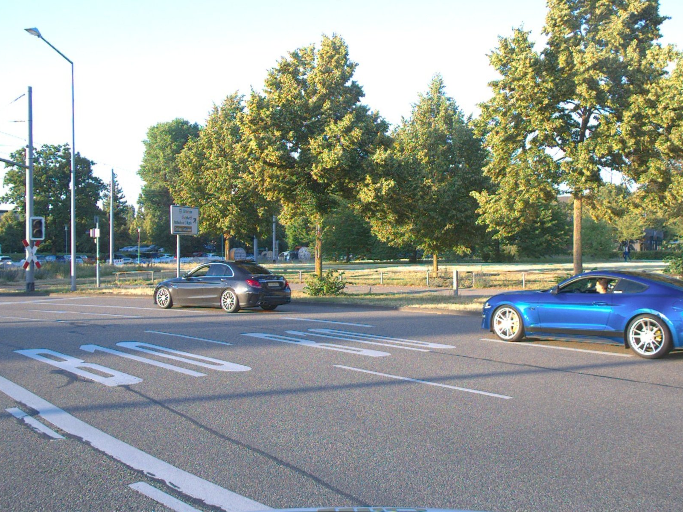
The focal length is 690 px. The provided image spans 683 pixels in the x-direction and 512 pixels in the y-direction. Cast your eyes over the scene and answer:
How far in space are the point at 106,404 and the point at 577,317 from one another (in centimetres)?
823

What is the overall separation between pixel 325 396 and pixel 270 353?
3404 mm

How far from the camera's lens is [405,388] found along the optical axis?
26.6 feet

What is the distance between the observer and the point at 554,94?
1833cm

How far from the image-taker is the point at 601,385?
334 inches

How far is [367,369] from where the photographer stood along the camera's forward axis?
9.30 meters

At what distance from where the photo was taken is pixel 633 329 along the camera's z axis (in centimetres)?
1128

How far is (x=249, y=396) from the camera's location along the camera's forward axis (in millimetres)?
7524

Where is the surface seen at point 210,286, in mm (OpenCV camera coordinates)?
(-3805, 835, 20020)

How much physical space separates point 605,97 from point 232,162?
23.2 metres

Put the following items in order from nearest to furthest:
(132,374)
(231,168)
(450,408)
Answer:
(450,408)
(132,374)
(231,168)

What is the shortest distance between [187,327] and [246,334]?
6.37 feet

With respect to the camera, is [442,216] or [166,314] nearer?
[166,314]

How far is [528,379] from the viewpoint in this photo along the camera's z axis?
8.68m

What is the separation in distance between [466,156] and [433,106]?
10.2ft

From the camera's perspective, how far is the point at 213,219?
1499 inches

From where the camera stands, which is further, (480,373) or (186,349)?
(186,349)

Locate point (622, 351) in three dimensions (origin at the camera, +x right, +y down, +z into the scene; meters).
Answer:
(4.63, 1.51, 11.43)

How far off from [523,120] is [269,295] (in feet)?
27.2

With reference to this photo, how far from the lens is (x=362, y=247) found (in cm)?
7033

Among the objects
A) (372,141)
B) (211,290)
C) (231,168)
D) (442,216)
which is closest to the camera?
(211,290)

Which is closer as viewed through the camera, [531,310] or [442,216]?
[531,310]

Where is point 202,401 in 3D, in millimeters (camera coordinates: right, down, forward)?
(-1466, 1467, 7270)
